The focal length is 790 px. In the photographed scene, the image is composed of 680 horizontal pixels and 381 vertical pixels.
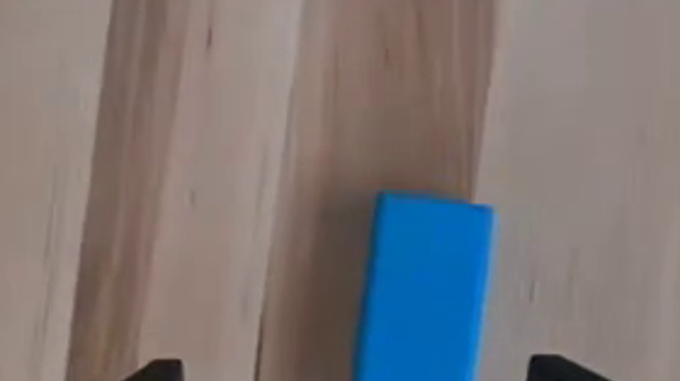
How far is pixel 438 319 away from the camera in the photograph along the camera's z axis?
164 mm

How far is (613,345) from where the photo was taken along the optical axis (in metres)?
0.178

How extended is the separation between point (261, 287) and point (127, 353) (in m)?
0.035

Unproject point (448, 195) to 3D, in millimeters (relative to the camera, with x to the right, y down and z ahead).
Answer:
(24, 1, 179)

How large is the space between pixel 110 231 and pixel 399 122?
0.070 meters

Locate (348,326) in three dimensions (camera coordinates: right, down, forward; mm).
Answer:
(2, 31, 178)

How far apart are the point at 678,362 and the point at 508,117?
2.62 inches

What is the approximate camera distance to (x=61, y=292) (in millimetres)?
177

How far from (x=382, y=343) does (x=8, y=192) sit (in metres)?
0.092

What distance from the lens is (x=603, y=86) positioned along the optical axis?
18.1cm

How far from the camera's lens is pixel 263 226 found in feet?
0.587

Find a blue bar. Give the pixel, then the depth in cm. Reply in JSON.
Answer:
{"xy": [416, 374], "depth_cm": 16.3}

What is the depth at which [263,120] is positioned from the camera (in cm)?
18.0

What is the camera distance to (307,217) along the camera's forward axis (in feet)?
0.587

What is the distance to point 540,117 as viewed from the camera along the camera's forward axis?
0.181 meters
